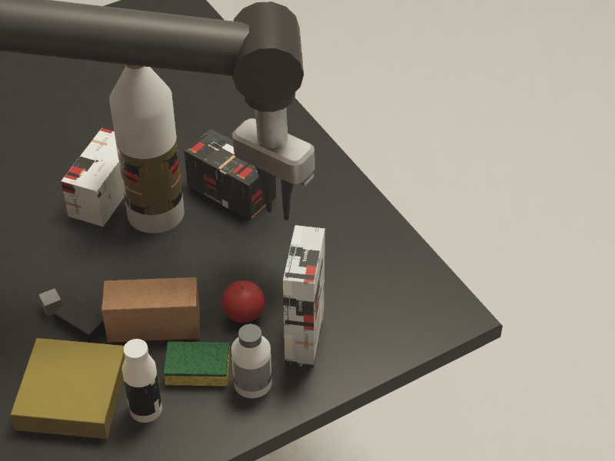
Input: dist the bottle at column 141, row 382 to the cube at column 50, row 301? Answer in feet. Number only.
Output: 0.8
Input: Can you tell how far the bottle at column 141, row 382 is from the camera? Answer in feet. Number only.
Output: 5.0
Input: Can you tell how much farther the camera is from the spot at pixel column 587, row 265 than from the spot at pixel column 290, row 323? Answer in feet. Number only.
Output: 3.9
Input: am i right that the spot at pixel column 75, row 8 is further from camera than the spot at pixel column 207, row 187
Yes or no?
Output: no
